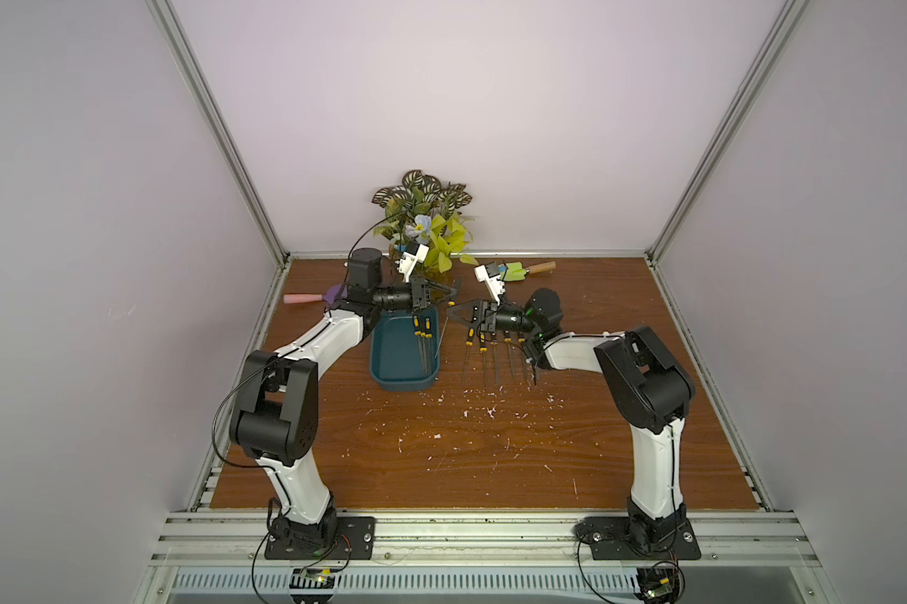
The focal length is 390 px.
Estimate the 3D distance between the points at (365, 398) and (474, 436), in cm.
27.2
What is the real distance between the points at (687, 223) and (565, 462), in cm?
76.4
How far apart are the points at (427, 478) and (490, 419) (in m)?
0.187
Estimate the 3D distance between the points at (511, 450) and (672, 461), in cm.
34.2
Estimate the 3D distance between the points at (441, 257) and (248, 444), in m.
0.550
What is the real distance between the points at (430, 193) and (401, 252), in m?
0.288
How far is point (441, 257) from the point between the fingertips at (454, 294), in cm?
11.9
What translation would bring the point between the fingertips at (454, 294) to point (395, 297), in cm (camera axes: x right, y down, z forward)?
-11.8, 0.7, -5.4
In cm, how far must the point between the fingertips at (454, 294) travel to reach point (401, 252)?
14.2
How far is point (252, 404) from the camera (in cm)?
49.8
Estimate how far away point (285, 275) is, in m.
1.230
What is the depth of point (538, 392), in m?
0.948
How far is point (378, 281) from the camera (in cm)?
76.1
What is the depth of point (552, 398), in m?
0.935
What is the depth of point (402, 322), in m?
1.072
